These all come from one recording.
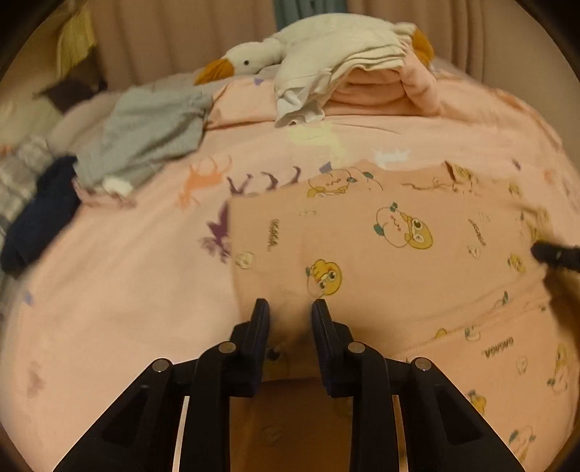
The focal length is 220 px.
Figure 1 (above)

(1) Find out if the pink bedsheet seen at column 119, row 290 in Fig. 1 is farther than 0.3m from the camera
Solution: nope
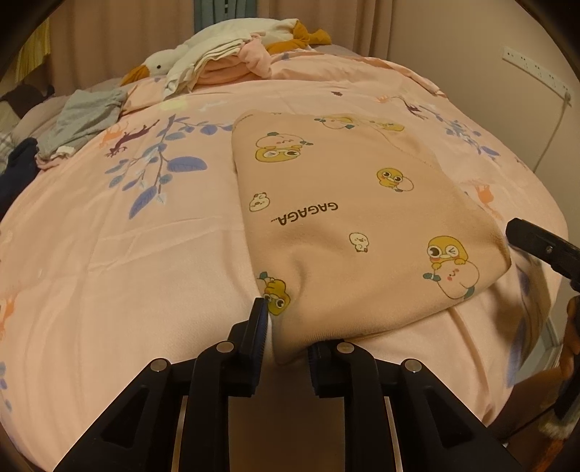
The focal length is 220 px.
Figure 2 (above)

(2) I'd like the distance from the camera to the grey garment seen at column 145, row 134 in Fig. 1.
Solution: ~0.286m
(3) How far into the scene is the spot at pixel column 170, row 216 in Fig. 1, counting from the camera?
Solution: ~0.209m
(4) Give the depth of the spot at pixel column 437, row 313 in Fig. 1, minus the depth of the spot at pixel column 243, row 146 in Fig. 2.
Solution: -0.055m
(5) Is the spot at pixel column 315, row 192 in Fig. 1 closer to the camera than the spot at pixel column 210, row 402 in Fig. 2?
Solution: nope
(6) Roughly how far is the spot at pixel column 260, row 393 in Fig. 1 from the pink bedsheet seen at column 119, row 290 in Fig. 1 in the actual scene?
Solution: ~0.153m
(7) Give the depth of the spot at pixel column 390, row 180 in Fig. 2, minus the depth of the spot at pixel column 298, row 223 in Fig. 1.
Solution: -0.031m
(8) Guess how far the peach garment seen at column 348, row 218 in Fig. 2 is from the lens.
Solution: ~0.122m
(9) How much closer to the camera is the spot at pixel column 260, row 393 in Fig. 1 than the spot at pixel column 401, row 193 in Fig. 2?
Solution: 0.033m
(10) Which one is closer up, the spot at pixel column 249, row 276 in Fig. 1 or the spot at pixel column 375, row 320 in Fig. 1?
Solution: the spot at pixel column 375, row 320 in Fig. 1
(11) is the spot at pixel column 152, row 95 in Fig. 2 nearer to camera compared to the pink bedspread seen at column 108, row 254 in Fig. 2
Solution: nope
